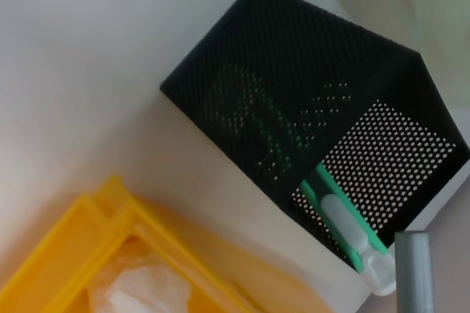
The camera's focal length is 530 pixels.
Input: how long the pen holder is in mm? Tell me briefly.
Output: The length of the pen holder is about 129 mm.
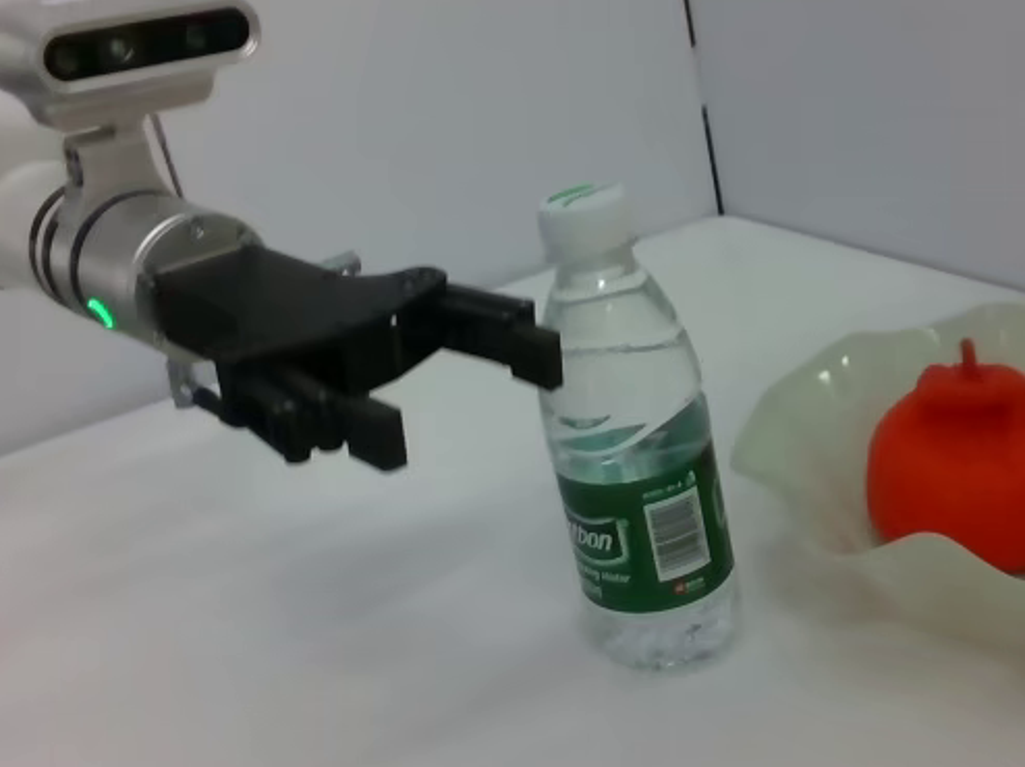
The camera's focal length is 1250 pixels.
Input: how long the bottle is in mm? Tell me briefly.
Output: The length of the bottle is about 178 mm.
